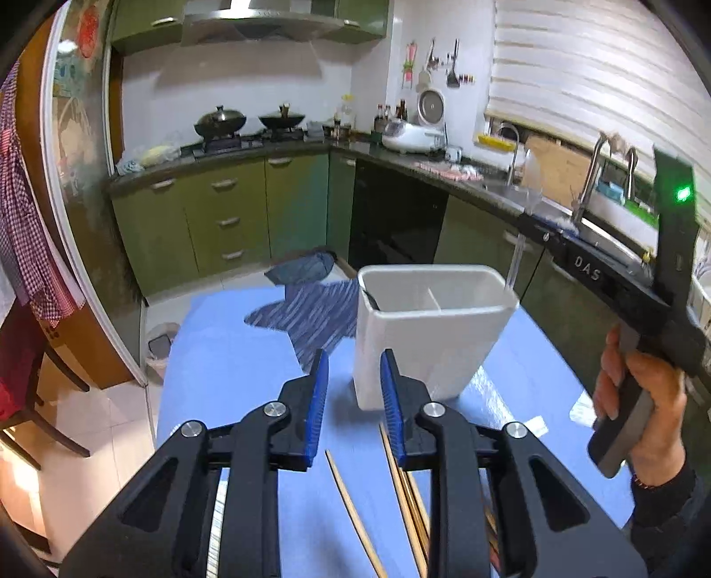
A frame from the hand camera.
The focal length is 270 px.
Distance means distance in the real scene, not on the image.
direct distance pixel (459, 130)–pixel (415, 296): 149.2 cm
distance from camera to pixel (154, 262): 125.5 cm
pixel (397, 288) depth from viewpoint: 25.0 cm
pixel (459, 130) camera distance: 128.8 cm
camera depth of pixel (506, 218): 74.0 cm
pixel (478, 98) range from camera: 110.7 cm
pixel (478, 98)–pixel (506, 218) distance: 92.9 cm
